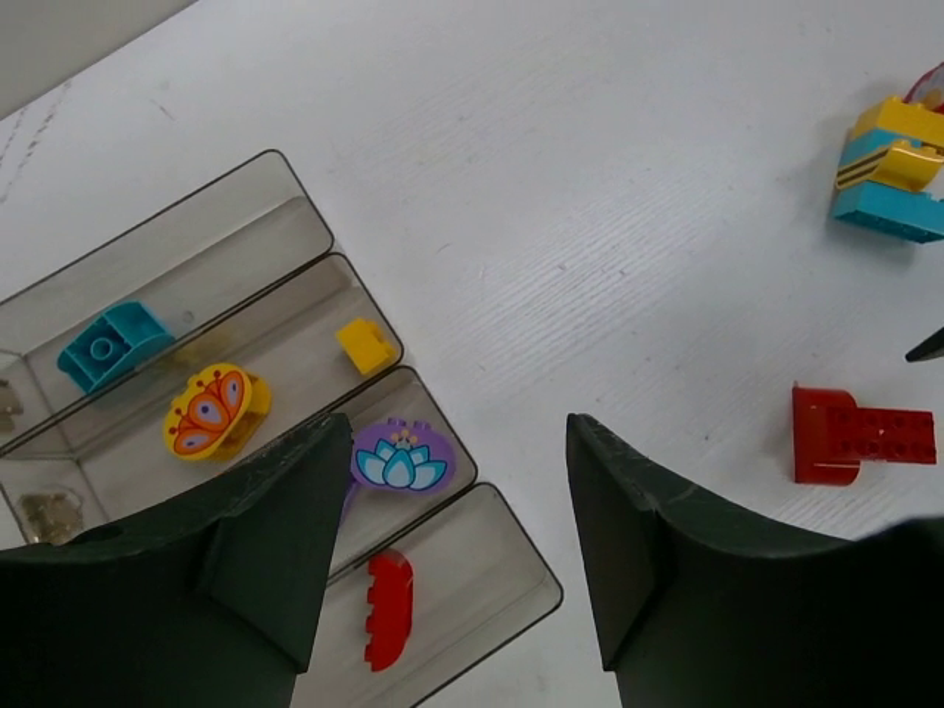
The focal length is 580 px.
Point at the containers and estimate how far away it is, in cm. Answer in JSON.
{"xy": [487, 509], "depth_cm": 36.7}
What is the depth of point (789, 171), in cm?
40.4
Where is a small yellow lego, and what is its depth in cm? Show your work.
Position in the image: (365, 347)
Edges: (349, 321), (384, 369)
Apparent span = √((384 - 349)² + (369 - 321)²) = 59 px
Real span ≈ 3.7 cm
Distance = focal length × real span / apparent span = 580 × 3.7 / 59 = 36.4 cm
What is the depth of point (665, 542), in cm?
7.1
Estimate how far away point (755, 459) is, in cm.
37.1
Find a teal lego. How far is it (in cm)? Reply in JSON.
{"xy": [111, 344], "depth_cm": 34.3}
